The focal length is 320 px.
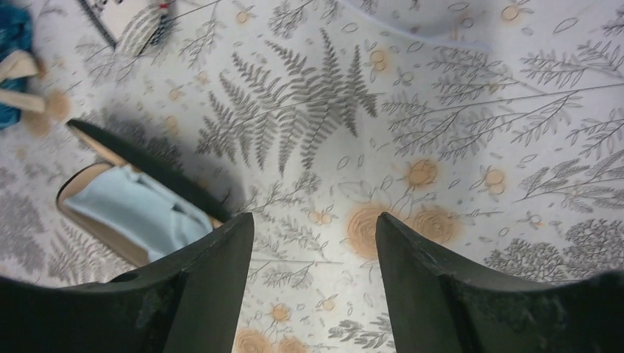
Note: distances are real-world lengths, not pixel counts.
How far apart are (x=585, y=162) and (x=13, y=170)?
1.762 feet

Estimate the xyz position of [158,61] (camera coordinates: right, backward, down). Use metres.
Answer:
(-0.132, -0.267, -0.101)

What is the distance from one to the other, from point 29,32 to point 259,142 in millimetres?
262

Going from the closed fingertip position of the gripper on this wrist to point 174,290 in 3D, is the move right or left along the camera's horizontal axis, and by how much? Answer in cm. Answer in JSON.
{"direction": "left", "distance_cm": 3.0}

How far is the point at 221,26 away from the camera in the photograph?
0.242 metres

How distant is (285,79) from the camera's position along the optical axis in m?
0.235

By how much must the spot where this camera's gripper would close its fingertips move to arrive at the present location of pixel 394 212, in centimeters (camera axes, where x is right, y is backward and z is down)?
(5.8, -8.0, 0.5)

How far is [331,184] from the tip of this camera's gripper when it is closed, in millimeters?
93

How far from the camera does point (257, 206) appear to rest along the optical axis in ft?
0.872

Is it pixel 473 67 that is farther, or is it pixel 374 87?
pixel 374 87

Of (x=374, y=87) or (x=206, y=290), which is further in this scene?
(x=374, y=87)

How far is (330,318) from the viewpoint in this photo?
10.49 inches

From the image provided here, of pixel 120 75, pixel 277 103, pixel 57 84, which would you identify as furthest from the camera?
pixel 57 84

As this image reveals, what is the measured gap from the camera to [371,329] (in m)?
0.256

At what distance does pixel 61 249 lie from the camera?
0.365 m

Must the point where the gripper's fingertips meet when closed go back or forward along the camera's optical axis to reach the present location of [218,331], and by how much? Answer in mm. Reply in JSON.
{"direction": "back", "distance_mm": 50}

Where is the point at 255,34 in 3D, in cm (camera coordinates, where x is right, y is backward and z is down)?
(-4.4, -23.4, -10.8)

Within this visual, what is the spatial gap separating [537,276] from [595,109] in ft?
0.356

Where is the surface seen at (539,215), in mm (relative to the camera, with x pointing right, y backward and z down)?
(142, -200, 22)

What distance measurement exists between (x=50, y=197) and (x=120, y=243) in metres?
0.159

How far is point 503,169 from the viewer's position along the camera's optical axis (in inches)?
7.90

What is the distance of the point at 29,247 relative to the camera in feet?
1.262

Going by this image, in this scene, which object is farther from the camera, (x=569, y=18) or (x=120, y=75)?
(x=120, y=75)

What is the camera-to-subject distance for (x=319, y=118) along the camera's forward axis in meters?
0.233

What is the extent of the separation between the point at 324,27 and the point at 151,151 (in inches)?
7.45

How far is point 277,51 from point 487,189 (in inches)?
6.85

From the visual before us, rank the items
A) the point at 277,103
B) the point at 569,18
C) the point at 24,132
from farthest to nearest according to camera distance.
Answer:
the point at 24,132 > the point at 277,103 > the point at 569,18
